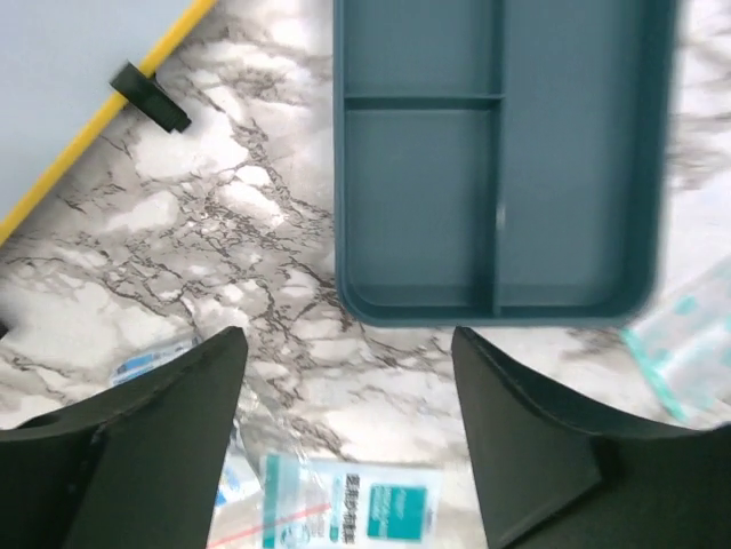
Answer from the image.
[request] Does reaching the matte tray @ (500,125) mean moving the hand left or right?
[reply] right
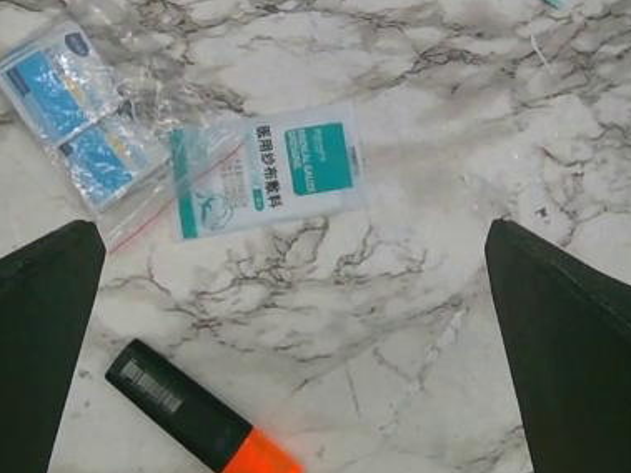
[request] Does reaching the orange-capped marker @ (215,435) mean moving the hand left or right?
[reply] left
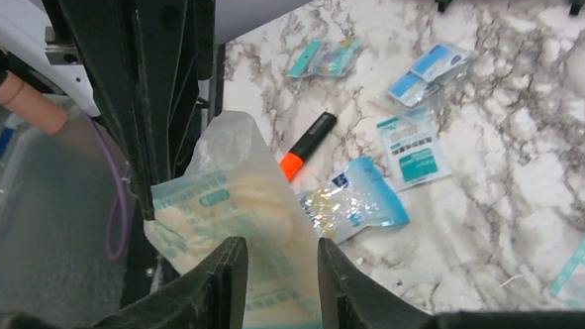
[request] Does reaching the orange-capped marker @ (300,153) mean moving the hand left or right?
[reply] right
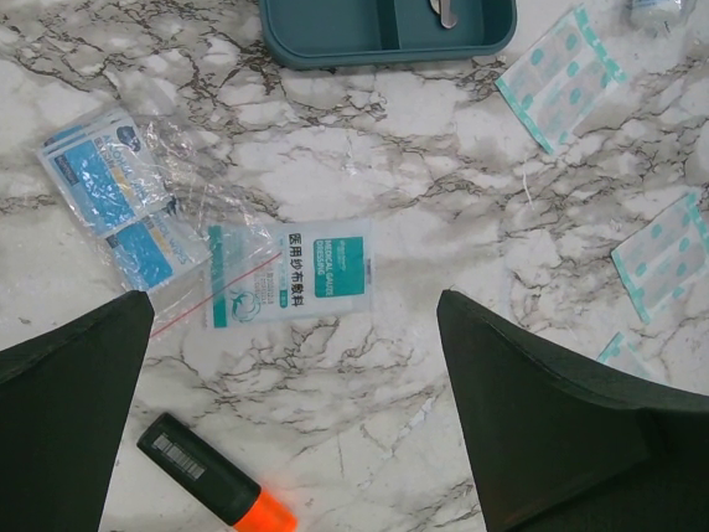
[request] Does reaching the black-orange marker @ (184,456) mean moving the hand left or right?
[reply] left
